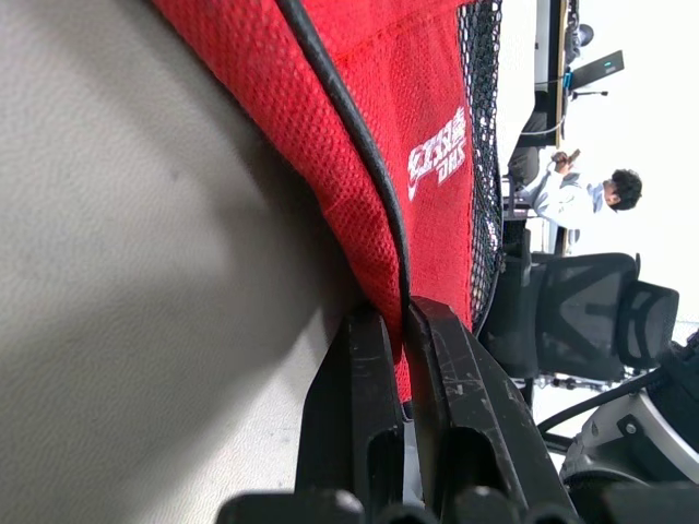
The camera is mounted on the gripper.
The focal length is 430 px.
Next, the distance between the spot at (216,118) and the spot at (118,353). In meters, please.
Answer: 0.040m
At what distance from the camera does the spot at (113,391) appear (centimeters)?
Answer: 6.5cm
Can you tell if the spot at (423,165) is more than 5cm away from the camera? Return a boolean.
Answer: true
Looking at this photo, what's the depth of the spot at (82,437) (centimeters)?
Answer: 6.2cm
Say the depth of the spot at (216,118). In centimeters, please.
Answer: 7.0cm
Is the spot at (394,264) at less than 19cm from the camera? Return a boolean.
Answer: true
